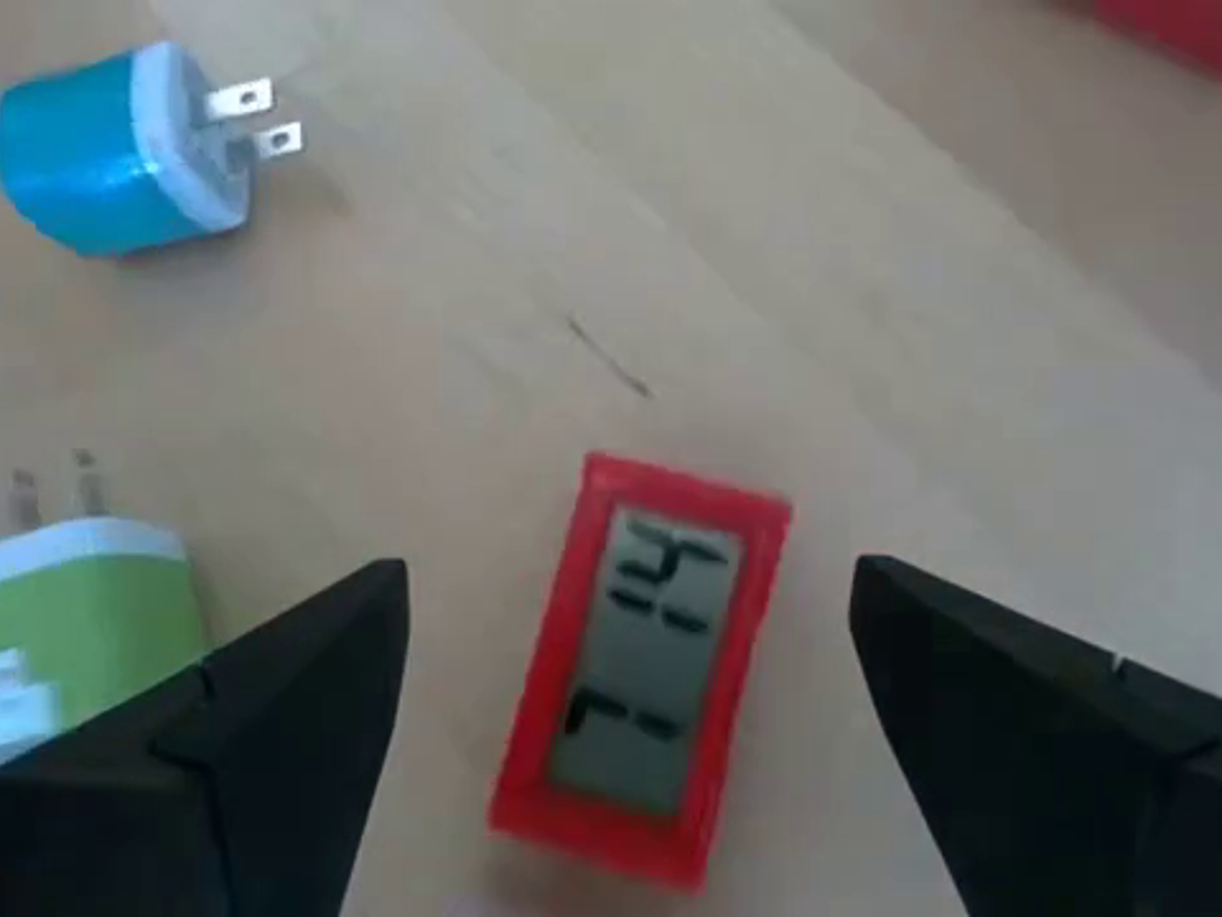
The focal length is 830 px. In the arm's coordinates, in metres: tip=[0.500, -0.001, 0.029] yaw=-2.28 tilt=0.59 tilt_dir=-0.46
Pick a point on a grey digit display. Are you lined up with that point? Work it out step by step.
Grey digit display: pixel (670, 564)
Spot straight below the gripper: (653, 602)
Error right in the image ≈ 0.003 m
Error up in the image ≈ 0.006 m
Image right, in the arm's axes = (cos(yaw), sin(yaw)) = (cos(-2.28), sin(-2.28)) = (-0.651, -0.759)
Image up, in the arm's axes = (-sin(yaw), cos(yaw)) = (0.759, -0.651)
Move = error right × image right + error up × image up = 0.003 × (-0.651, -0.759) + 0.006 × (0.759, -0.651) = (0.003, -0.006) m
Target = tip + move = (0.500, -0.001) + (0.003, -0.006) = (0.503, -0.007) m
Length of the move = √(0.003² + (-0.006)²) = 0.007 m
Lined up (within 0.02 m)? 0.007 < 0.02, so yes
